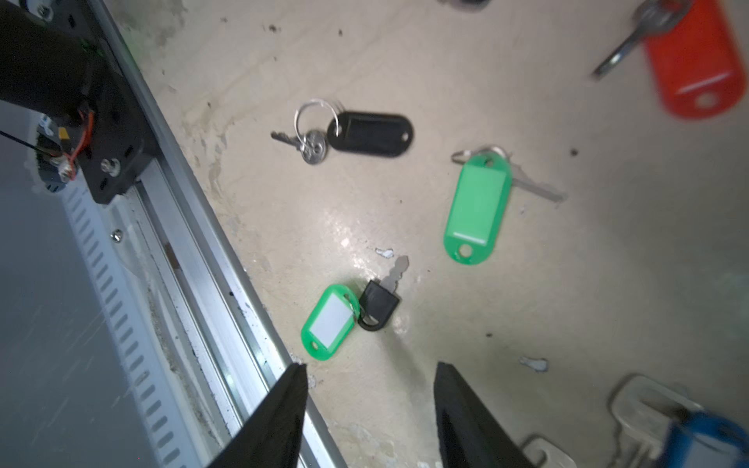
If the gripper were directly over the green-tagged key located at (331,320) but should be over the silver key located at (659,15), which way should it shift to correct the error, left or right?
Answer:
right
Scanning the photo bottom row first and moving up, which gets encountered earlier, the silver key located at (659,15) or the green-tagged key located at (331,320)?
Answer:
the green-tagged key
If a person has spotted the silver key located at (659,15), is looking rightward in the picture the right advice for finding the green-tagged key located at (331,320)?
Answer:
no
